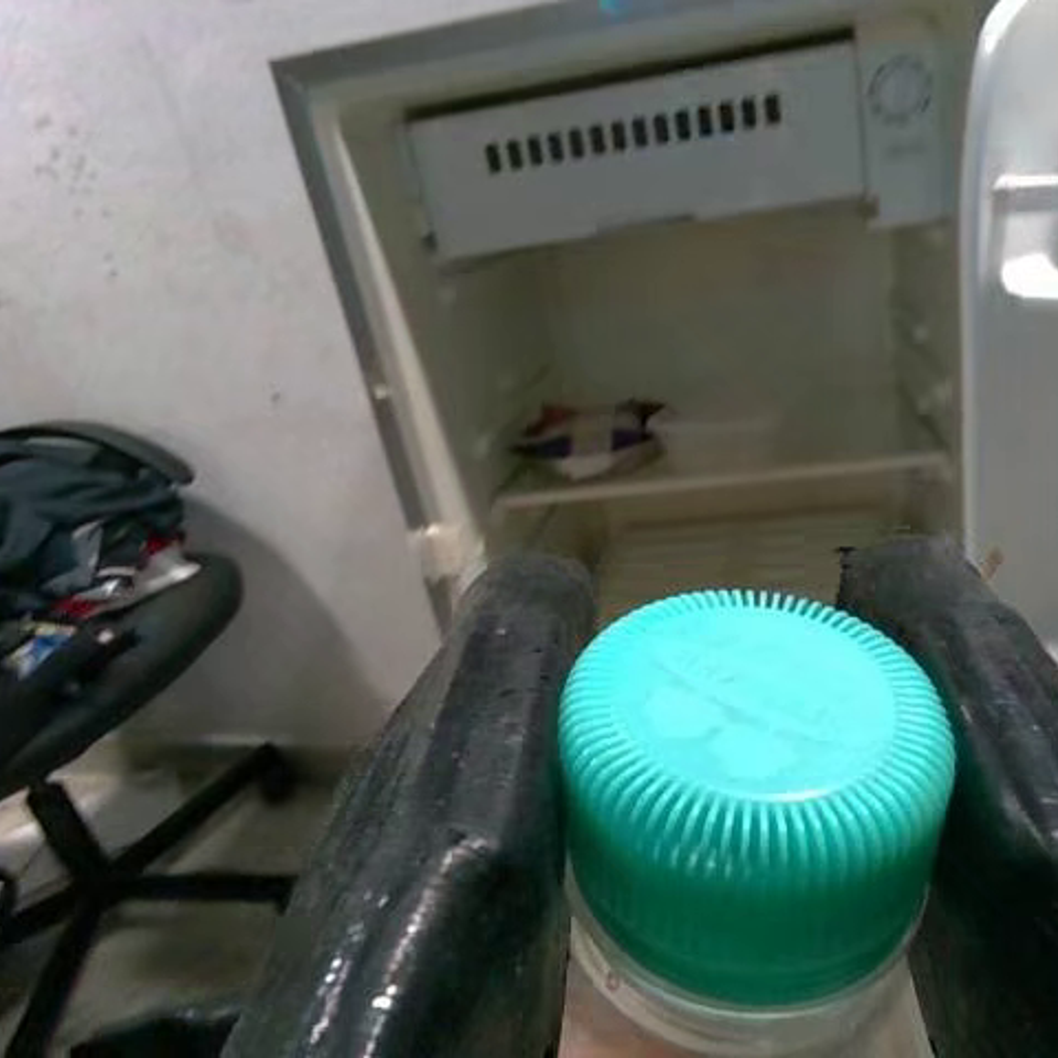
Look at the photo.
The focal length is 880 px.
Q: how wide the teal ribbed cap is?
A: 2.8 centimetres.
Q: From the camera, how far is the teal ribbed cap?
A: 6.5 centimetres.
